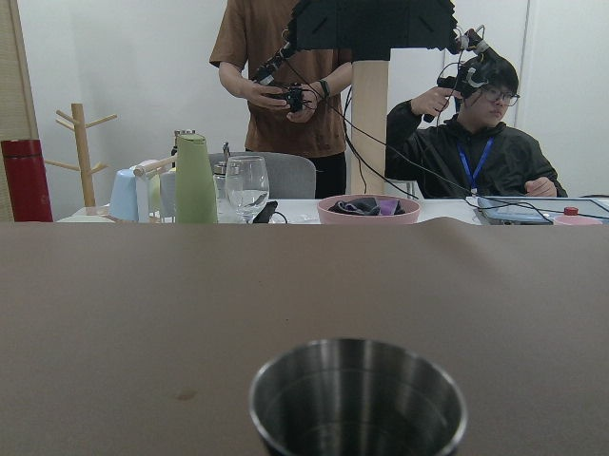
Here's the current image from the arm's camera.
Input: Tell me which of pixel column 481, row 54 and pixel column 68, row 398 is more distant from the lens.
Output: pixel column 481, row 54
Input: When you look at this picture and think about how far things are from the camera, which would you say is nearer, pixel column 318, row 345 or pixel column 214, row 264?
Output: pixel column 318, row 345
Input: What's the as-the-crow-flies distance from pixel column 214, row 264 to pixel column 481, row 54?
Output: 105.5 cm
